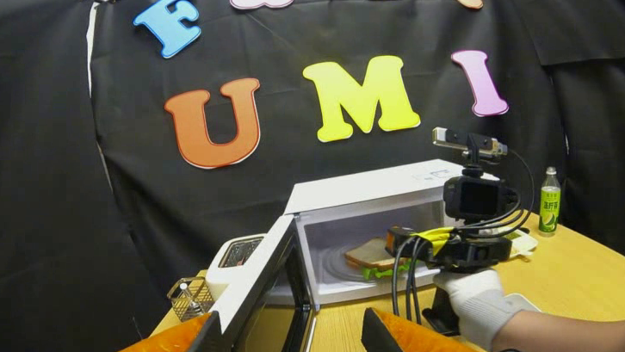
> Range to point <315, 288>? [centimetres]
approx. 47.9 cm
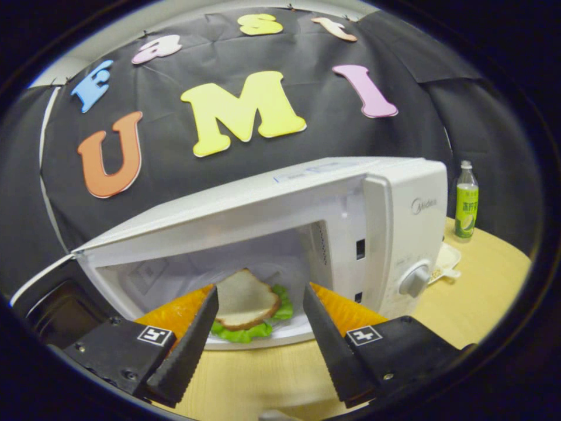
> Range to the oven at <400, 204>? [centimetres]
approx. 11.8 cm
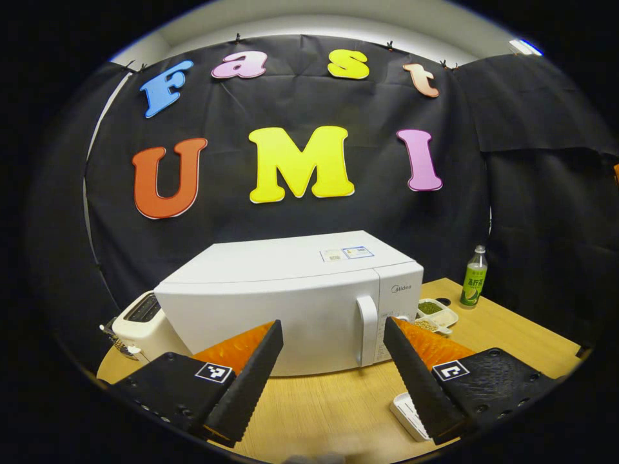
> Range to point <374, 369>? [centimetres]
approx. 29.2 cm
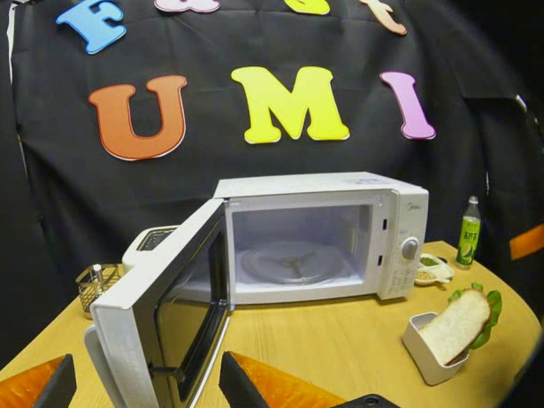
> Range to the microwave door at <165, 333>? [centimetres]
approx. 19.4 cm
